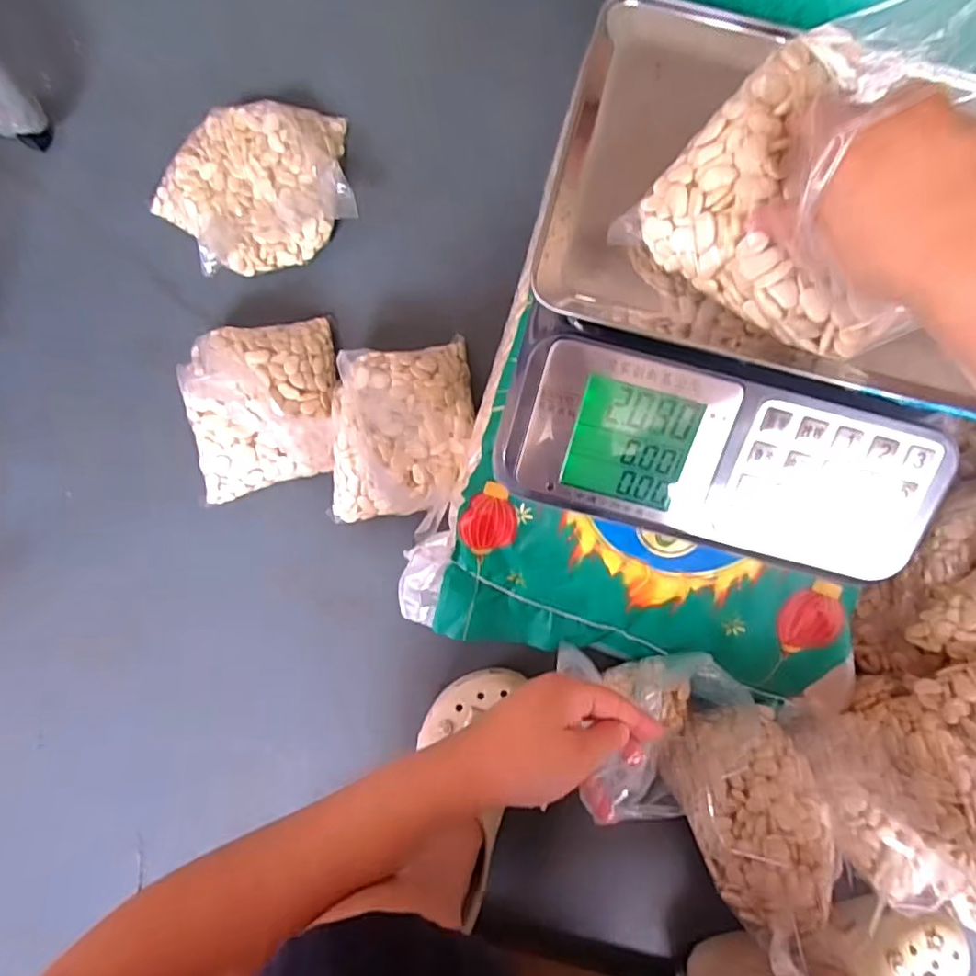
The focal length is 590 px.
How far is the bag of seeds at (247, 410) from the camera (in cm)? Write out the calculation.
Opposite edges: (225, 326), (225, 503)
True span: about 18.0 cm
Span in pixels = 503 - 326 = 177 px
Distance from the camera = focal length * true span / span in pixels = 590 * 18.0 / 177 = 60.0 cm
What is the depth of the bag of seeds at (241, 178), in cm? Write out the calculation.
Opposite edges: (150, 205), (356, 205)
True span: about 21.8 cm
Span in pixels = 356 - 150 = 206 px
Distance from the camera = focal length * true span / span in pixels = 590 * 21.8 / 206 = 62.4 cm
